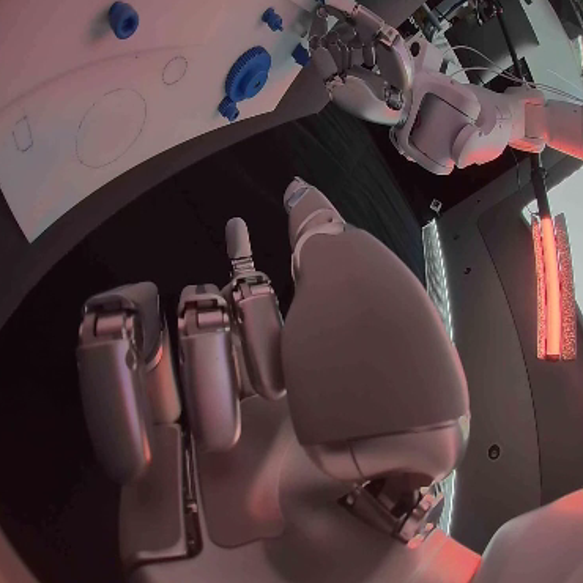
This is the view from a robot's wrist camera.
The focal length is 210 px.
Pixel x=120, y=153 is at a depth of 138 millimetres.
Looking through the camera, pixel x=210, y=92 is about 177 millimetres away.
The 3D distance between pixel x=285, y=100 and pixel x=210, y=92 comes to 253 millimetres.
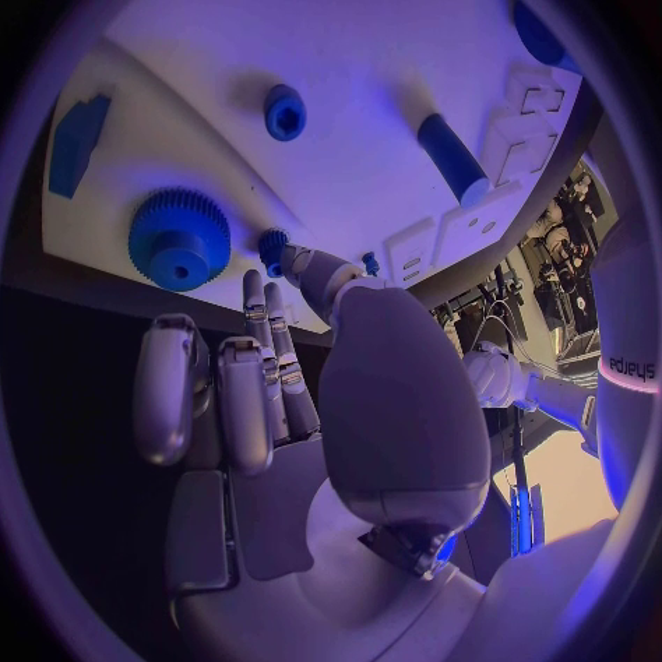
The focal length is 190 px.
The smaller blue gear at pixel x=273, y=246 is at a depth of 115 millimetres.
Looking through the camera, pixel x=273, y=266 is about 117 millimetres away.
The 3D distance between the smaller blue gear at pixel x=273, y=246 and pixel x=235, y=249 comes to 30 millimetres.
